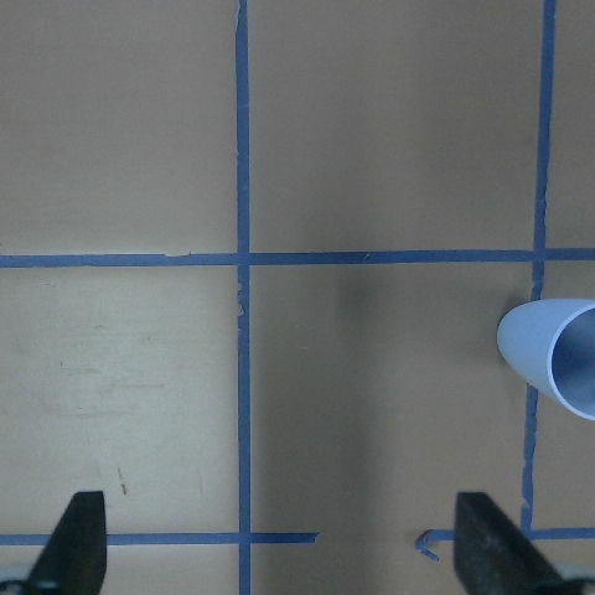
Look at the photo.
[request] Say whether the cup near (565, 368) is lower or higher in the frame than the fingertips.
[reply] Higher
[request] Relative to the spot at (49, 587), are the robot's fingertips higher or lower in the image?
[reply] Higher
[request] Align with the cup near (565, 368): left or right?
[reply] right
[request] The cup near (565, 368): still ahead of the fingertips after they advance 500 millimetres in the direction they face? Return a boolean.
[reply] False
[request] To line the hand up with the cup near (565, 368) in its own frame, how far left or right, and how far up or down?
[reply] 259 millimetres to the right, then 31 millimetres down
